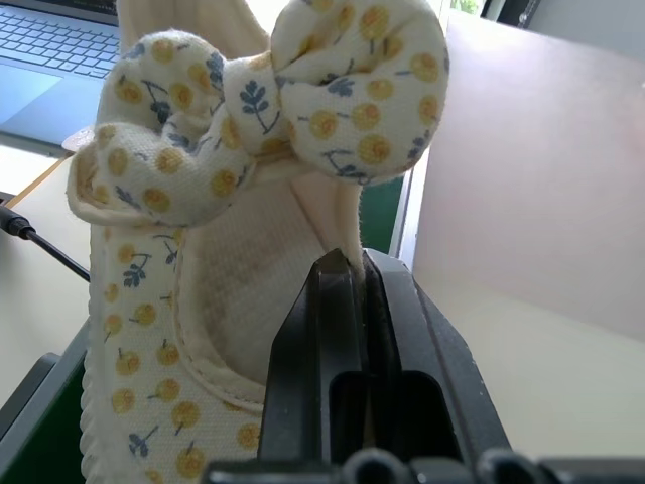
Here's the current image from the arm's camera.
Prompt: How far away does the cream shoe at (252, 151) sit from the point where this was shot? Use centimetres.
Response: 7.2 cm

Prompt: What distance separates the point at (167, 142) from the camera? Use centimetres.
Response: 7.6 cm

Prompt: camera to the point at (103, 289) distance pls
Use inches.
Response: 4.0 in

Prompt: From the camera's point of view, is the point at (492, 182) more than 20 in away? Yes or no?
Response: no

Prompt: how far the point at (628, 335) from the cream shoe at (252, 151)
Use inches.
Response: 8.5 in

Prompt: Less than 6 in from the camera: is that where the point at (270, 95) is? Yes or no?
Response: yes

